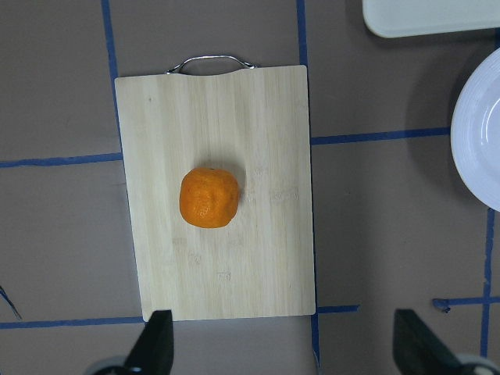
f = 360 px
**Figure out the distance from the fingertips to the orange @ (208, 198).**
roughly 261 millimeters

